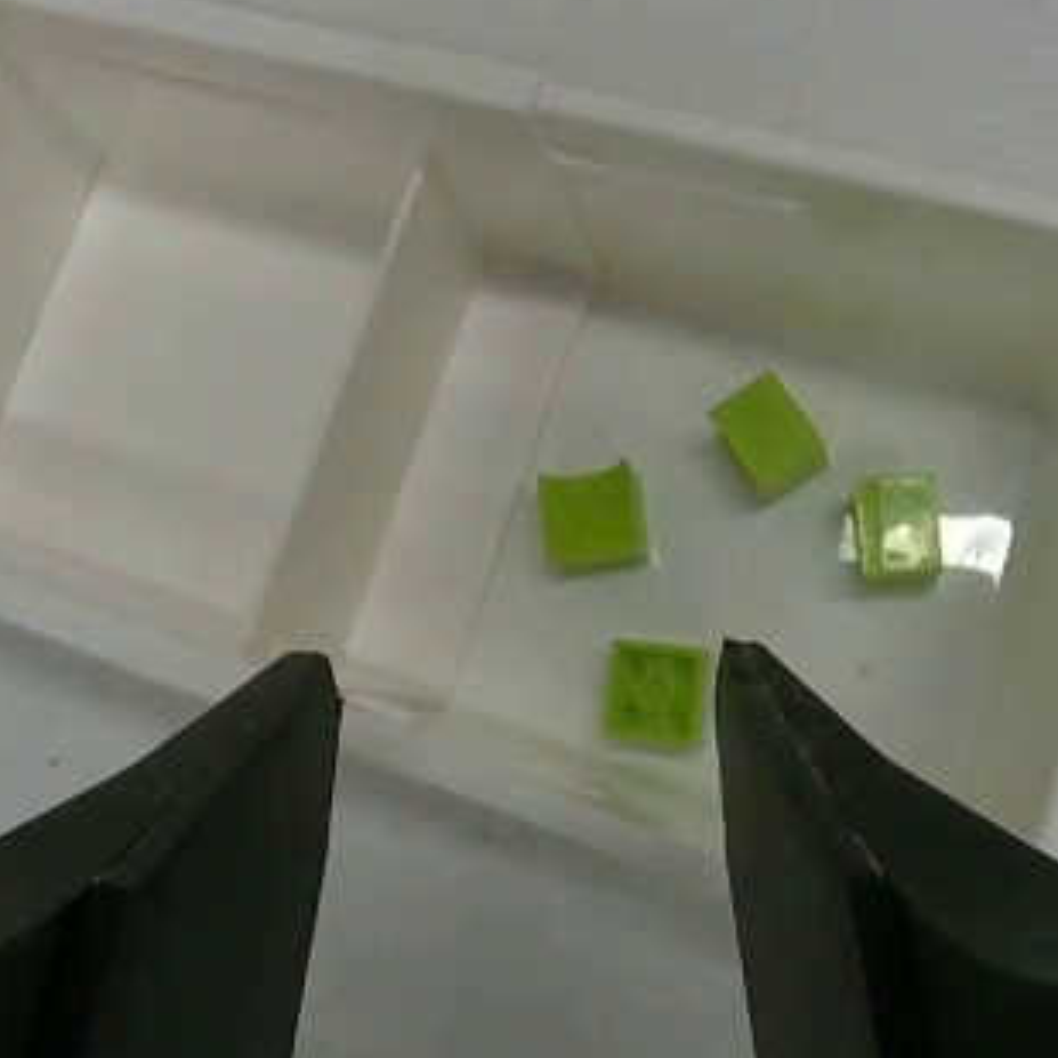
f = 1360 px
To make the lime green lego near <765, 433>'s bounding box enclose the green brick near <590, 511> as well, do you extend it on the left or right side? left
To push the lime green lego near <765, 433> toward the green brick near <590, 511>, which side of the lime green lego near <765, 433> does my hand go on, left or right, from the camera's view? right
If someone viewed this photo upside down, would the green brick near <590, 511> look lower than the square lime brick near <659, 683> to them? yes
